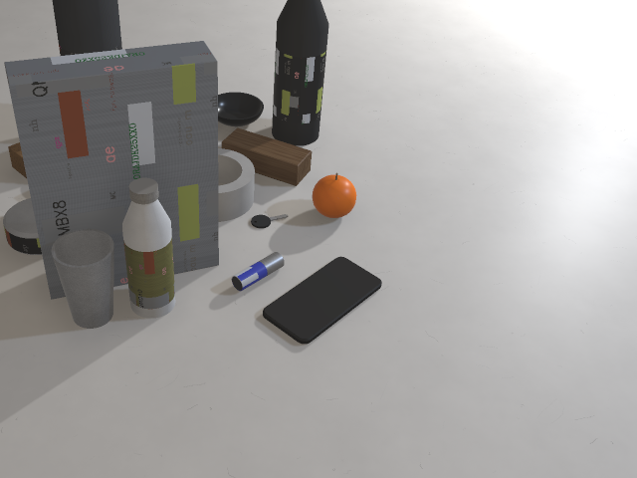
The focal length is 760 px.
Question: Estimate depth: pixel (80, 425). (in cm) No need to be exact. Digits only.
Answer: 75

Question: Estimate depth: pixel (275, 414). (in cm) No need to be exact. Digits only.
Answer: 78

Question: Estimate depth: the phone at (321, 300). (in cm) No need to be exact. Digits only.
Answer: 91

